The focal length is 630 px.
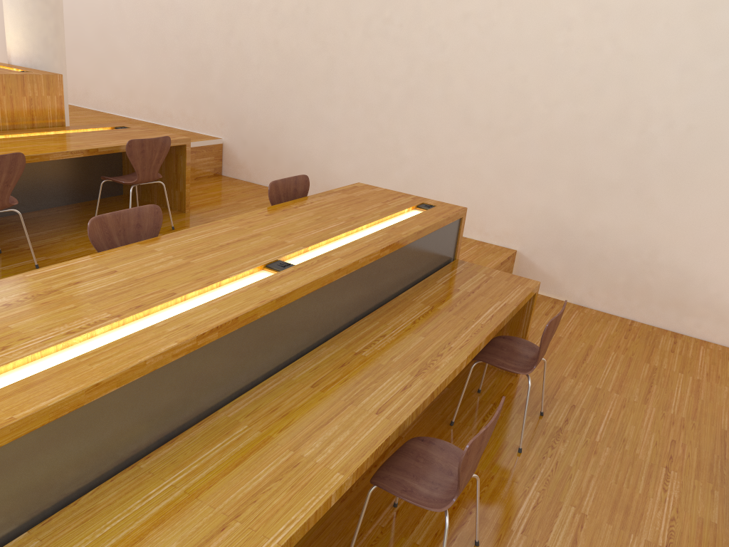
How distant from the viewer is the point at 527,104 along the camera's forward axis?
483cm

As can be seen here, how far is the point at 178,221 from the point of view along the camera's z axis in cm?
490

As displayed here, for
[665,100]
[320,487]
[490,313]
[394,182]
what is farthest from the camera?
[394,182]

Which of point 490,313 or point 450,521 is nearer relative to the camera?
point 450,521

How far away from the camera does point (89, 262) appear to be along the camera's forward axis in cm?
233

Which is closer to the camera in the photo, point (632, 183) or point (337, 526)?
point (337, 526)

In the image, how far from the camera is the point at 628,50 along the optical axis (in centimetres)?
440

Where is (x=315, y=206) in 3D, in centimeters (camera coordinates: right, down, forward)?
(-27, -37, 343)

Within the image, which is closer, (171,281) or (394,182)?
(171,281)

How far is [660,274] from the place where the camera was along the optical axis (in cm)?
467

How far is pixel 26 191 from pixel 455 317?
3447 mm

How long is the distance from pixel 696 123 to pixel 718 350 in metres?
1.60

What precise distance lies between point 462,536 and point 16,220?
378cm

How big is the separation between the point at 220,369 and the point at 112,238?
3.11 ft

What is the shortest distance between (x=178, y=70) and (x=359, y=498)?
5209mm

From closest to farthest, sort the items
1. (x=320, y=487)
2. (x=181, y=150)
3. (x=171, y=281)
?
(x=320, y=487) < (x=171, y=281) < (x=181, y=150)

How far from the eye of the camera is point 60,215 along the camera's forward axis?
4.72 meters

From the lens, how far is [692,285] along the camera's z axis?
458cm

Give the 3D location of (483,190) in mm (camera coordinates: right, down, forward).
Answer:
(977, -680, 5174)

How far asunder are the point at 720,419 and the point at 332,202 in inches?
99.0

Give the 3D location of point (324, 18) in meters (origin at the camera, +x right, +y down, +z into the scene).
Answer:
(-0.34, -2.22, 5.48)

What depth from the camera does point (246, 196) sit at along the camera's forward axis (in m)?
5.83

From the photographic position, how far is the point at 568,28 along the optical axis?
4548 mm
